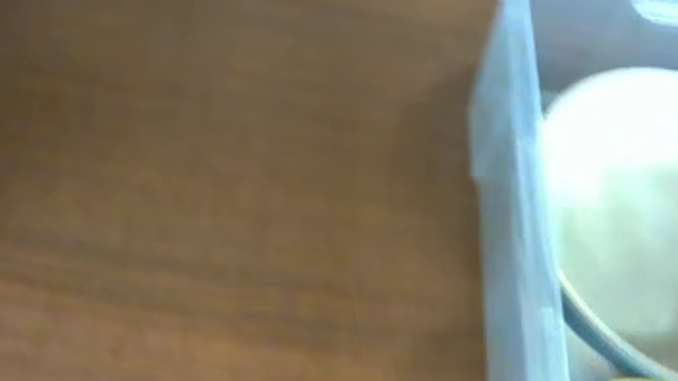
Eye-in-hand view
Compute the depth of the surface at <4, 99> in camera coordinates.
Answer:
~43.0 cm
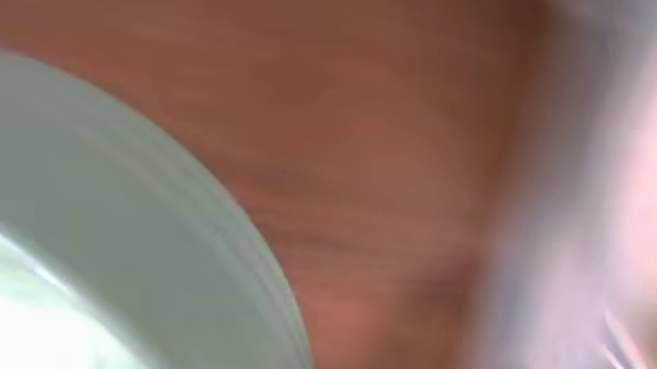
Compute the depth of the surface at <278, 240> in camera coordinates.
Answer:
~32.3 cm
